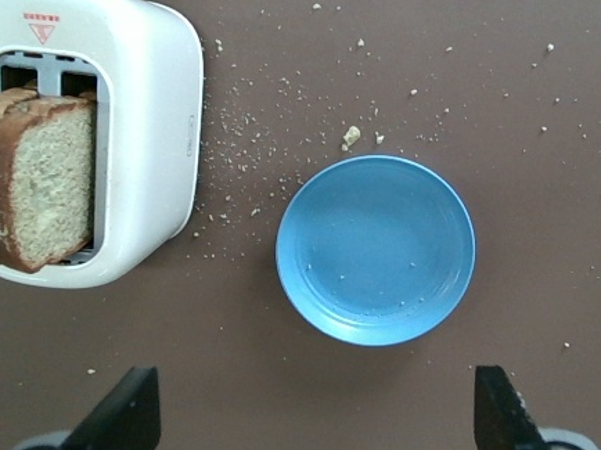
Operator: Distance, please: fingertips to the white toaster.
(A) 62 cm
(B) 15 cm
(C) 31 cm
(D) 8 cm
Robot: C
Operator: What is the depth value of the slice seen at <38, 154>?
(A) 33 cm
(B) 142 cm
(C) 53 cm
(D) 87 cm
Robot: A
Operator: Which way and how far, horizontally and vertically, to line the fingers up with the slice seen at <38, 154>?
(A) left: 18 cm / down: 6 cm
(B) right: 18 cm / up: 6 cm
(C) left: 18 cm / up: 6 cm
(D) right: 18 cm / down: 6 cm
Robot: C
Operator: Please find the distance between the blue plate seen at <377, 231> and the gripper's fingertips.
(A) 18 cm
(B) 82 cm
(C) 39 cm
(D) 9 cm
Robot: C
